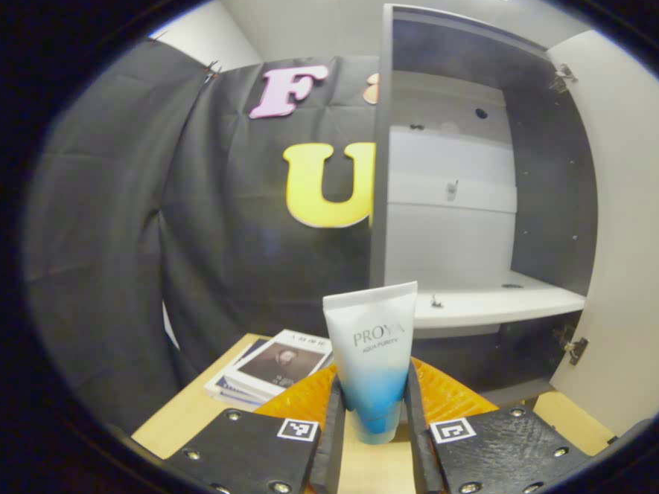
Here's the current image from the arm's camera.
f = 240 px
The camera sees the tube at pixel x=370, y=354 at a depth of 99 mm.
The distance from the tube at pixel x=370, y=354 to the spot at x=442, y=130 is 622 mm.
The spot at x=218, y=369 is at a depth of 592 mm.
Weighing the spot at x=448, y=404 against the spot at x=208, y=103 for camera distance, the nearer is the spot at x=448, y=404.
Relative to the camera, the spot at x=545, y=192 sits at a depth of 359 mm.
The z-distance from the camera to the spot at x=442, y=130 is 495 mm.
